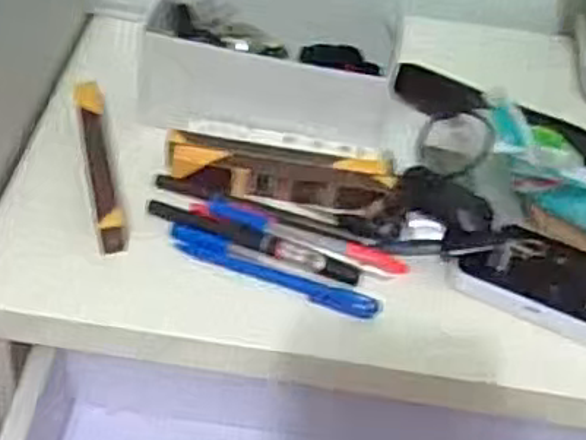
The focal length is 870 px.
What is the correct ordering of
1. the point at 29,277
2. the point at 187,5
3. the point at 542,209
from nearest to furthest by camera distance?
the point at 29,277
the point at 542,209
the point at 187,5

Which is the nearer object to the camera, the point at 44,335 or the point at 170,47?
the point at 44,335

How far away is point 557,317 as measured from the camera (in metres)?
0.503

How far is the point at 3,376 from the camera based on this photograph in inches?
21.61

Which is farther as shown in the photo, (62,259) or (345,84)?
(345,84)

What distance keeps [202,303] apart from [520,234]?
0.202 metres

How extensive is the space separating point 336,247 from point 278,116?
0.110m

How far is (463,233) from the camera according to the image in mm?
540

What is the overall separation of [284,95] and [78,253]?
0.175 meters

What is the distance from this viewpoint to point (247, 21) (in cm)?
66.7

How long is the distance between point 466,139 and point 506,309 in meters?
0.135

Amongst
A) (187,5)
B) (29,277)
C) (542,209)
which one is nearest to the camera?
(29,277)

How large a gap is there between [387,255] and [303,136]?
0.110 metres

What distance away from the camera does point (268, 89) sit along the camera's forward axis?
0.584m

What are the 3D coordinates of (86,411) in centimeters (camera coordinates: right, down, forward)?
(-14.4, 13.4, 60.1)

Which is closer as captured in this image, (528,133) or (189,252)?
(189,252)

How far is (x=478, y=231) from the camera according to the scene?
538 millimetres

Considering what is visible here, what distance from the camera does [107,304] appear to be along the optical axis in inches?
20.02

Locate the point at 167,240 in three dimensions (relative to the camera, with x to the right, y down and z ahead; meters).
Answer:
(-0.076, 0.012, 0.526)

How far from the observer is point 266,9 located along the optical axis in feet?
2.186

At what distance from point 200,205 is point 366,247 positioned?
0.105 meters

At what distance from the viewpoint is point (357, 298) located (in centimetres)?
51.1

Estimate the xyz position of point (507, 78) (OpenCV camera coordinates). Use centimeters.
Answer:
(18.7, -12.3, 78.4)
